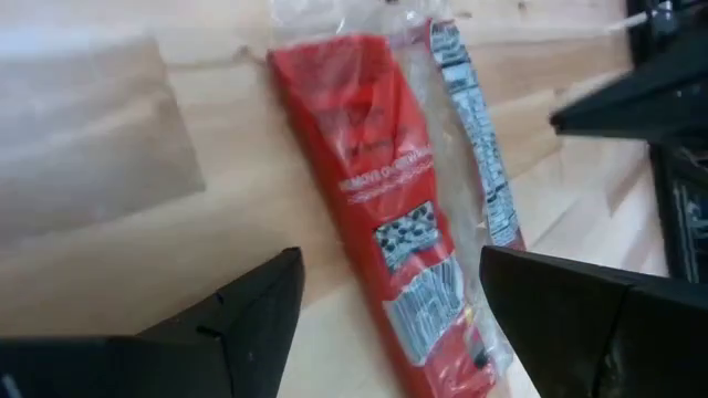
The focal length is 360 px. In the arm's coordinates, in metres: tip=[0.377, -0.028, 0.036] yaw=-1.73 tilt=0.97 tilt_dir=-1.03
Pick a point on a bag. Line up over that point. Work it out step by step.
Bag: at (386, 199)
Spot straight below the gripper: (390, 265)
Error right in the picture ≈ 0.008 m
Error up in the picture ≈ 0.024 m
Picture right, in the arm's axes = (cos(yaw), sin(yaw)) = (cos(-1.73), sin(-1.73)) = (-0.159, -0.987)
Picture up, in the arm's axes = (-sin(yaw), cos(yaw)) = (0.987, -0.159)
Move = error right × picture right + error up × picture up = 0.008 × (-0.159, -0.987) + 0.024 × (0.987, -0.159) = (0.022, -0.012) m
New position = tip + move = (0.377, -0.028) + (0.022, -0.012) = (0.399, -0.040) m
Length of the move = √(0.022² + (-0.012)²) = 0.025 m
Already lined up (within 0.02 m)? 0.025 ≥ 0.02, so no
